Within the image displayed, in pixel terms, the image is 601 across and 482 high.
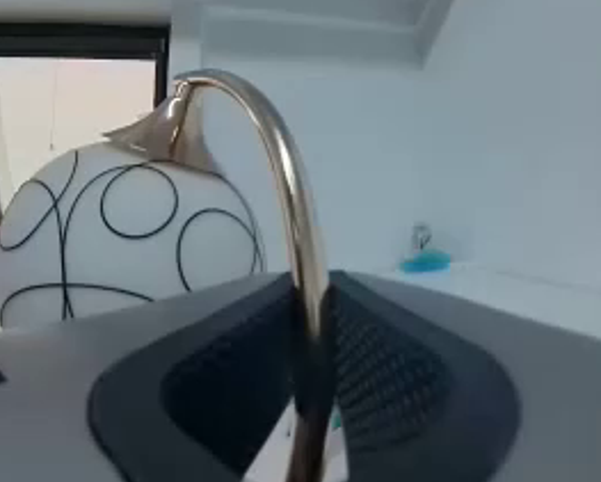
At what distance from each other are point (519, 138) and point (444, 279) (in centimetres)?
53.7

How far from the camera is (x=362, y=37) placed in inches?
47.94

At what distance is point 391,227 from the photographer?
1374 millimetres

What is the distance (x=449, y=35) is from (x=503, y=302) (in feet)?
3.21

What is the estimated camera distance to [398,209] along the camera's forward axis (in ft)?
4.50

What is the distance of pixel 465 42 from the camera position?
103.8 cm

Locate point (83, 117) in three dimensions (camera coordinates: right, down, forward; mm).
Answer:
(-849, -417, 1151)

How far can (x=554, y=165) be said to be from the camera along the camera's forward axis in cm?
86.4

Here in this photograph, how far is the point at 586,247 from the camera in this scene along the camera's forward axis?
2.732 feet

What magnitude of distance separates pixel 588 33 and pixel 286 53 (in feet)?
3.29

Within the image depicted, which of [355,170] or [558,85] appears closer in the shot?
[558,85]

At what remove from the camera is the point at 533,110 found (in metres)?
0.88

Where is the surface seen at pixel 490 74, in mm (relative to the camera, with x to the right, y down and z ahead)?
(661, -526, 985)

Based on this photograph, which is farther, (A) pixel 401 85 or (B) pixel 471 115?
(A) pixel 401 85

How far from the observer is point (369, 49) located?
123.3 centimetres

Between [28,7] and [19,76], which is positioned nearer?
[28,7]

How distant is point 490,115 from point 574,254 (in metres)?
0.53
